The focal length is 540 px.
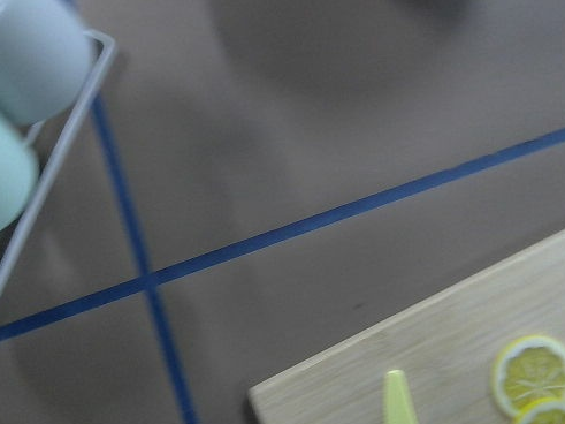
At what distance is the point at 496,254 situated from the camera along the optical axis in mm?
398

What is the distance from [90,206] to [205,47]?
0.472ft

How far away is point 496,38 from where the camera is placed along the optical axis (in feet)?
1.362

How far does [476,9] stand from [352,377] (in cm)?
28.9

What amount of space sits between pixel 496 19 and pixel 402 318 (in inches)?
9.38

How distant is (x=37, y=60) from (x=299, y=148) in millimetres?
194

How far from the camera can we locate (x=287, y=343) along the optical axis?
0.377 meters

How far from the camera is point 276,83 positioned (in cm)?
39.6

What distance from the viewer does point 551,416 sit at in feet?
1.216

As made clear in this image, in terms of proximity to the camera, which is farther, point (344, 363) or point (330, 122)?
point (330, 122)

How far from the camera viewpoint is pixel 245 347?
37.5 centimetres

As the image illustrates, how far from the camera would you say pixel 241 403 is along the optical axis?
14.57 inches

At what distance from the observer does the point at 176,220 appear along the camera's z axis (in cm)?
37.9

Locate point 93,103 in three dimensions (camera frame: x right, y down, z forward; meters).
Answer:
(-0.138, -0.079, 0.382)

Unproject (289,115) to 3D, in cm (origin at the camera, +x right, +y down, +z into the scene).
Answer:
(0.5, -7.1, 39.5)

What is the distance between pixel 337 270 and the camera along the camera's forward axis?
0.387 meters

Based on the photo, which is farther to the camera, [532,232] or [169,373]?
[532,232]

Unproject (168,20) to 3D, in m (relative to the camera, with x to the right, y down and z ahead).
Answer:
(-0.085, -0.143, 0.393)

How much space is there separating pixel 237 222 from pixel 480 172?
7.20 inches

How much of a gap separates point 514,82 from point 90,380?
0.377 meters

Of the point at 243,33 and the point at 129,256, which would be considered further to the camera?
the point at 243,33
